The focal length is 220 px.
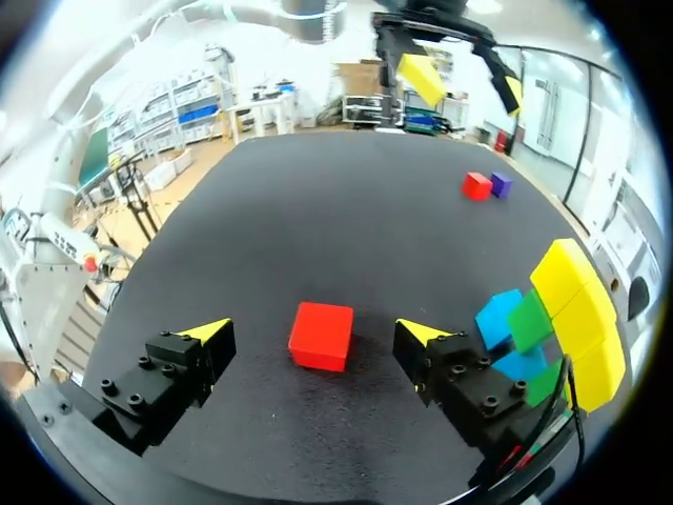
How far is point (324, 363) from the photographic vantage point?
109mm

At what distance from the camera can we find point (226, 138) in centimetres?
344.2

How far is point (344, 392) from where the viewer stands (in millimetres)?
107

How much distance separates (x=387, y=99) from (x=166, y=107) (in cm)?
422.1

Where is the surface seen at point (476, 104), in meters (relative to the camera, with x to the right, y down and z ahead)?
(3.311, -3.015, 3.179)

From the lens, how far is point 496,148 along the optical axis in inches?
120.04

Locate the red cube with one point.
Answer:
[321,335]

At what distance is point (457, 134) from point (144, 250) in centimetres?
475.1

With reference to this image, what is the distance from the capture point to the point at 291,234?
0.692 feet

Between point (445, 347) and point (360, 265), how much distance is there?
11.9 centimetres

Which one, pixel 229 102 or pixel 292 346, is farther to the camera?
pixel 229 102

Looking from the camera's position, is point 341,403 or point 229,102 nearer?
point 341,403

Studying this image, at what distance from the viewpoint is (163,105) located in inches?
117.90

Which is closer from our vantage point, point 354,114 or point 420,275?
point 420,275

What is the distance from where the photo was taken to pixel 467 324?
0.425ft

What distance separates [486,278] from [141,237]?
222.3 centimetres

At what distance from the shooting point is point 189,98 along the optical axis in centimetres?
301.0

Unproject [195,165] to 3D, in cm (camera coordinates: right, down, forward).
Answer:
(-180.1, -112.3, 263.4)
